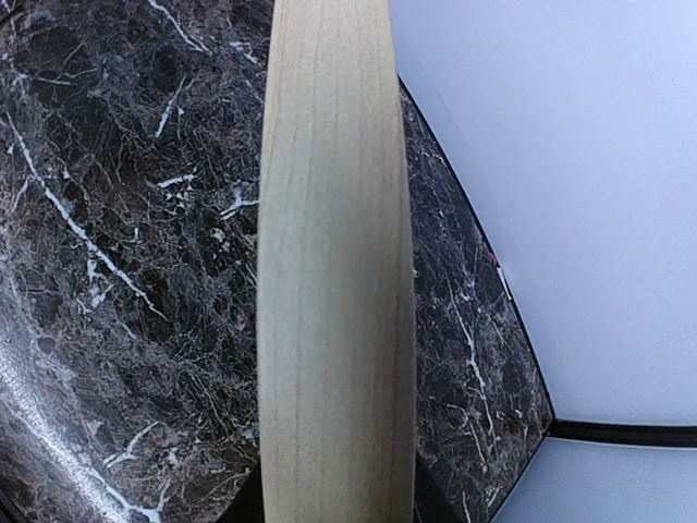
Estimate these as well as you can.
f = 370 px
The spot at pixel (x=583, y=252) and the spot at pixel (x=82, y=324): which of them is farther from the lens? It's the spot at pixel (x=583, y=252).
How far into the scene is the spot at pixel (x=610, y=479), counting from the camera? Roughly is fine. Somewhere near 480 mm.
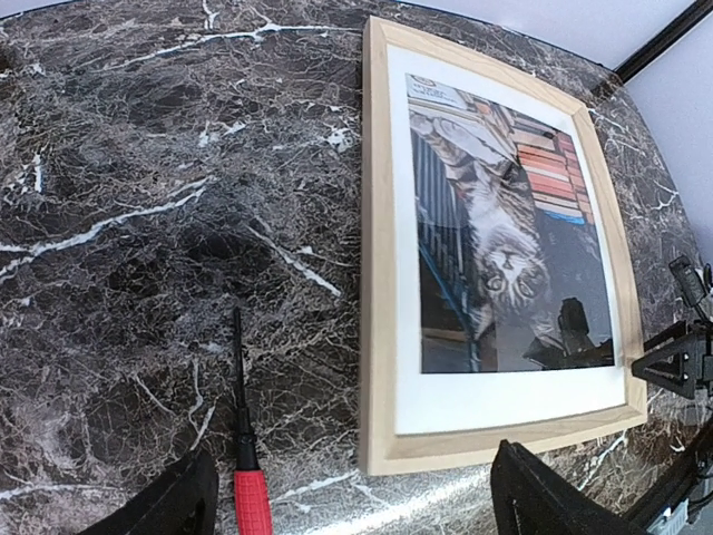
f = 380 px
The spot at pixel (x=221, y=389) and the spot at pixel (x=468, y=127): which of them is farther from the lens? It's the spot at pixel (x=468, y=127).
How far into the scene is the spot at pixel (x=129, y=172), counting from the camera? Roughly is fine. Somewhere near 262 mm.
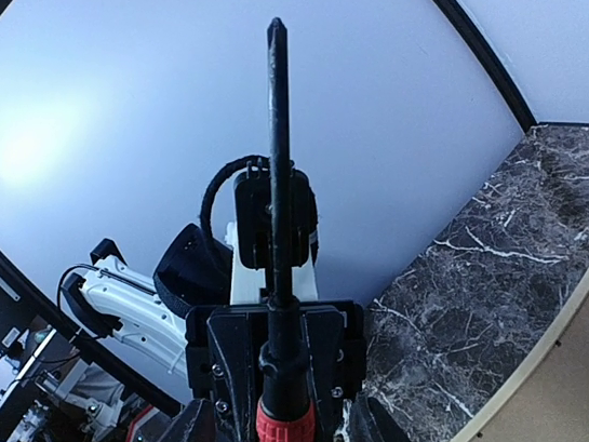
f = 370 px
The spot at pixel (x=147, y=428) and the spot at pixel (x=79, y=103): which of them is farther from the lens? It's the spot at pixel (x=147, y=428).
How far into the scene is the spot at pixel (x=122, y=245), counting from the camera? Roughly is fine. Somewhere near 624 mm.
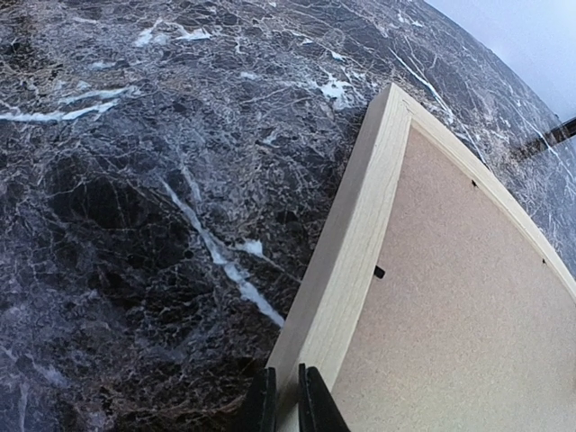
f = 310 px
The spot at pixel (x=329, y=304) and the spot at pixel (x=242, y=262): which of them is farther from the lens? It's the spot at pixel (x=242, y=262).
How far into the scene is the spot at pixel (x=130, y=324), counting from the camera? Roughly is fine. Somewhere near 103 mm.
